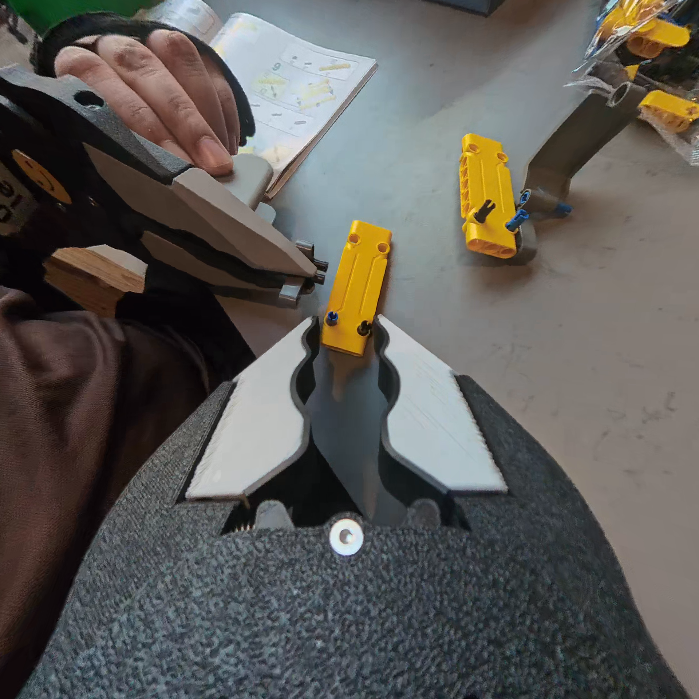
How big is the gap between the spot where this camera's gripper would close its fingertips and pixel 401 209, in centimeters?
7.7

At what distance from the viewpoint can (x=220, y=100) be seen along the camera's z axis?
0.521 ft

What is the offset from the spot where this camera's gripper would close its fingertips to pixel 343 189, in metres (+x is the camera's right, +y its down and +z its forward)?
(-0.003, -0.089, 0.036)

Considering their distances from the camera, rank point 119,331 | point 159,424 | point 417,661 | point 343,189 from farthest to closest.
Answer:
point 119,331, point 159,424, point 343,189, point 417,661

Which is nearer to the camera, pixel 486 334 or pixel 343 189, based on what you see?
pixel 486 334

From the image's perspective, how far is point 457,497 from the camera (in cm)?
6.2

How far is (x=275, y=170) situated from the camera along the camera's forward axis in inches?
8.06

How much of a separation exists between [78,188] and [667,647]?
294 mm

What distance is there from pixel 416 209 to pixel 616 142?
3.95 inches

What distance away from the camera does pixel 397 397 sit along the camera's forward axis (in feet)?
0.308

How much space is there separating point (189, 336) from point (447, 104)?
0.958 feet

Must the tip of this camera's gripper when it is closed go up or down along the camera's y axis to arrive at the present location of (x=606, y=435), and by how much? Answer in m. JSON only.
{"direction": "down", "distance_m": 0.048}

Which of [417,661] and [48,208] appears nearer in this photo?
[417,661]

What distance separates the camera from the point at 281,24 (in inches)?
10.26

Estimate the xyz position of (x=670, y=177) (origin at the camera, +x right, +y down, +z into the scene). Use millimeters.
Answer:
(148, -79, 135)

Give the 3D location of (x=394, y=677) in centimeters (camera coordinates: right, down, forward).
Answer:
(0.6, 4.2, 3.8)

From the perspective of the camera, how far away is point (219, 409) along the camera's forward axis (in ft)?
0.273

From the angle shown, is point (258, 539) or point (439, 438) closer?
point (258, 539)

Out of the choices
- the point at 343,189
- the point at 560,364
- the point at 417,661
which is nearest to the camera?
the point at 417,661

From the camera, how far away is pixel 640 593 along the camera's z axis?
0.100 metres

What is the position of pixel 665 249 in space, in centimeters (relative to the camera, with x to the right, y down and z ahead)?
(13.7, -4.4, 12.7)

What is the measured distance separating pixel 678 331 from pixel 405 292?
0.112m

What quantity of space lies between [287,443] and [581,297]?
0.141m

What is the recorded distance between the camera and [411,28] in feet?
0.695

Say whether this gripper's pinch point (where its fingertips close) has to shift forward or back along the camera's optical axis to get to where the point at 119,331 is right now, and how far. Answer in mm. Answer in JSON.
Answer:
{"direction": "forward", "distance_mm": 98}

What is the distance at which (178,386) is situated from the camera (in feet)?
0.812
